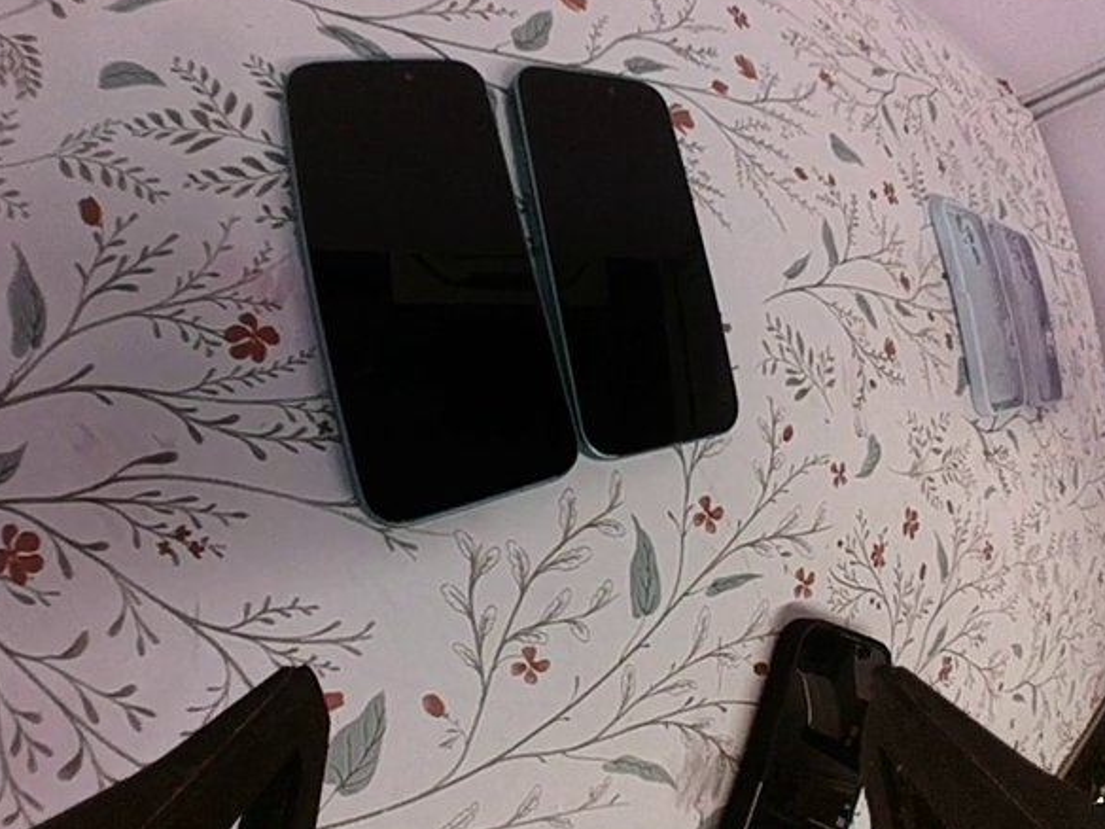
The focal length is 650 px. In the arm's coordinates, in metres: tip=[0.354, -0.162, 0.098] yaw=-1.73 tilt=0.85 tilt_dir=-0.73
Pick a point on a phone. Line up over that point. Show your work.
Phone: pixel (447, 377)
Where the gripper would land: (419, 634)
Gap right in the image ~ 0.003 m
Gap up in the image ~ 0.073 m
Image right, in the arm's axes = (cos(yaw), sin(yaw)) = (cos(-1.73), sin(-1.73)) = (-0.159, -0.987)
Image up, in the arm's axes = (-sin(yaw), cos(yaw)) = (0.987, -0.159)
Move = gap right * image right + gap up * image up = 0.003 * (-0.159, -0.987) + 0.073 * (0.987, -0.159) = (0.072, -0.015) m
Target = tip + move = (0.354, -0.162) + (0.072, -0.015) = (0.426, -0.177) m
Distance to move = sqrt(0.072**2 + (-0.015)**2) = 0.074 m
Lined up before moving (within 0.02 m)? 0.074 >= 0.02, so no
